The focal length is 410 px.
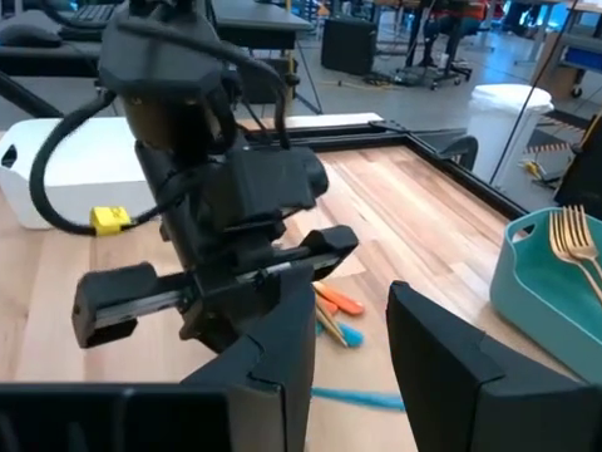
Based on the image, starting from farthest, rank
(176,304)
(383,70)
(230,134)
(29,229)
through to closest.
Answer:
(383,70) → (29,229) → (230,134) → (176,304)

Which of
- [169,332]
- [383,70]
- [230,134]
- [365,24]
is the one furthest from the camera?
[383,70]

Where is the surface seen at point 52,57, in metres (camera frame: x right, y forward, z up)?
(-0.540, 0.902, 0.366)

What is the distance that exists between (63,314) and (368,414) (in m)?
0.273

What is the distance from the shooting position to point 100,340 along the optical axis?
0.228m

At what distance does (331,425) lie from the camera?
29.2 cm

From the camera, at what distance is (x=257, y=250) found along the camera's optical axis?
0.256 metres

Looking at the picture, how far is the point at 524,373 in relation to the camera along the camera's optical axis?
0.197ft

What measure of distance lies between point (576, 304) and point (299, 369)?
455 millimetres

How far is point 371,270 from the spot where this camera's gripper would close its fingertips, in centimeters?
34.3

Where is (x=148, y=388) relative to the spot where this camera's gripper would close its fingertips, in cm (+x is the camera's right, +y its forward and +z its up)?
(-2.8, -7.3, 0.5)

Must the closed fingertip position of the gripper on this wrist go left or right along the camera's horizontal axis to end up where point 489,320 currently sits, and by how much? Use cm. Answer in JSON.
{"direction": "right", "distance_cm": 17.1}

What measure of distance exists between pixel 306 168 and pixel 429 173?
0.476m

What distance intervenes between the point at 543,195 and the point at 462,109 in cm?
149.2

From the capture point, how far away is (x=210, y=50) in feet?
0.724

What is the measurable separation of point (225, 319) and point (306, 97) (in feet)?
12.195

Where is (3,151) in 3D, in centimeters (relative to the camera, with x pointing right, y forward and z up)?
(-32.7, 45.9, 8.2)

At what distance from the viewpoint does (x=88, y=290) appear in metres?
0.199

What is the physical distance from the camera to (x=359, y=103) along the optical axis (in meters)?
3.605

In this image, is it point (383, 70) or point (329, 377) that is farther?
point (383, 70)

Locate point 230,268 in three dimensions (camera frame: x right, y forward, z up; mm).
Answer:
(-42, 246, -25)

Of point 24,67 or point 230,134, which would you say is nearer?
point 230,134

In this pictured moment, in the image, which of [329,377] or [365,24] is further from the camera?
[365,24]

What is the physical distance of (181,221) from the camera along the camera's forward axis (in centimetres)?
25.6

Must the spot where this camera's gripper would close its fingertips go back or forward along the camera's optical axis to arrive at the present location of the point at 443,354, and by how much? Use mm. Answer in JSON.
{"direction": "back", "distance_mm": 38}

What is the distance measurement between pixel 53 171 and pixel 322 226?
0.361 metres

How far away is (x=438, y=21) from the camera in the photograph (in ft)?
13.181
